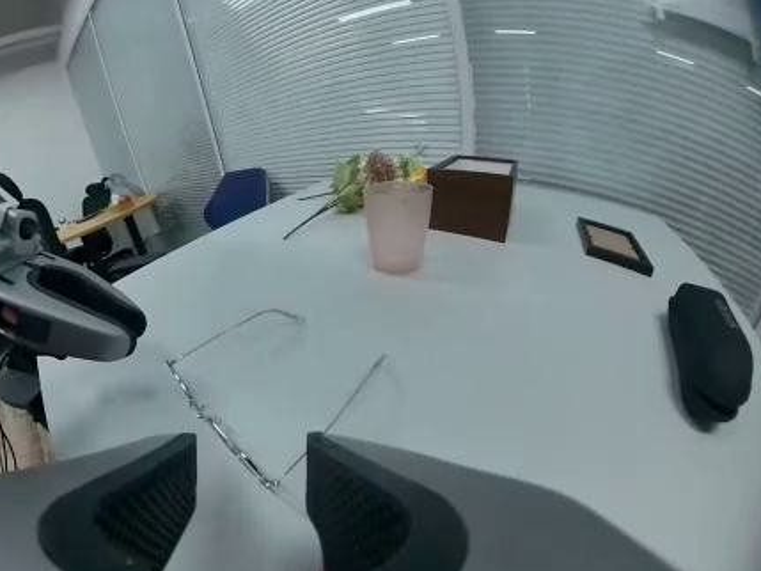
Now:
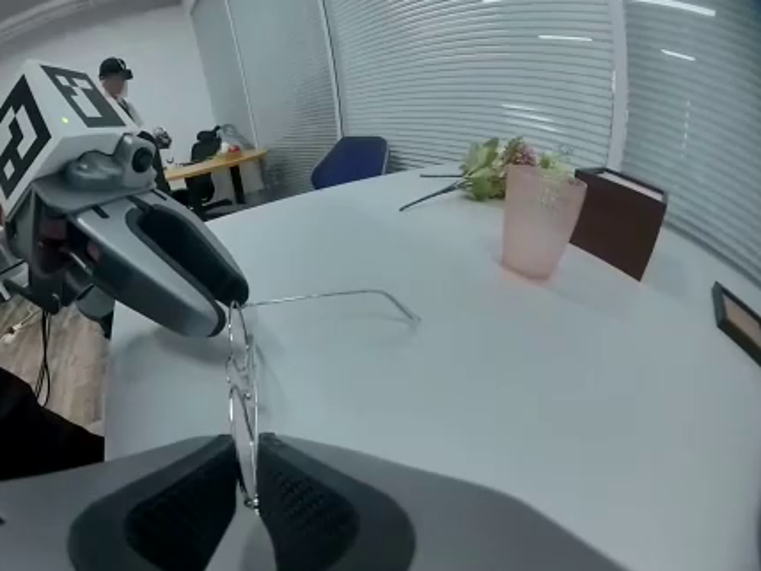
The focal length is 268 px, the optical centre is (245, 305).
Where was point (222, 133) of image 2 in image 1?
[111, 184]
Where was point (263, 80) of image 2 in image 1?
[143, 128]
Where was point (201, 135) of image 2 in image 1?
[90, 189]
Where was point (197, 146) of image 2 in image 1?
[87, 200]
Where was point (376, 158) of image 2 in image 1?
[259, 189]
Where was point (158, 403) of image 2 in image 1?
hidden
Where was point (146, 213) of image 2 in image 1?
moved
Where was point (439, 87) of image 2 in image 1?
[303, 114]
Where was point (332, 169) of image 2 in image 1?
[220, 205]
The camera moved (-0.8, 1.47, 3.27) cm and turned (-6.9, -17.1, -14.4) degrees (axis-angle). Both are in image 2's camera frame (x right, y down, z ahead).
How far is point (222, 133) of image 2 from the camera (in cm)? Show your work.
In image 1: (111, 184)
Lens distortion: too large to triangulate
Estimated depth: about 254.3 cm
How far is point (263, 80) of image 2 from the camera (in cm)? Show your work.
In image 1: (143, 128)
Lens distortion: too large to triangulate
Estimated depth: about 149.3 cm
